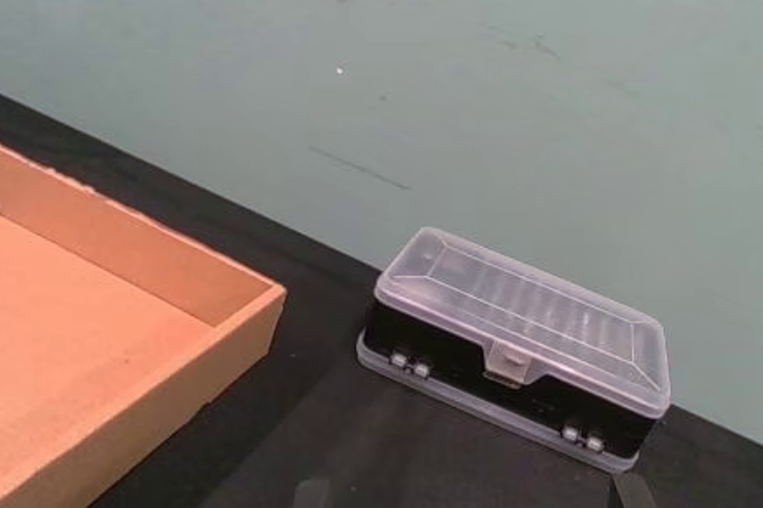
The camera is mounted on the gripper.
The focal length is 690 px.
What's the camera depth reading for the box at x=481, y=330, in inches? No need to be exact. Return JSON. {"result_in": 14}
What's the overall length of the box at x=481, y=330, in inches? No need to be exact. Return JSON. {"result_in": 6}
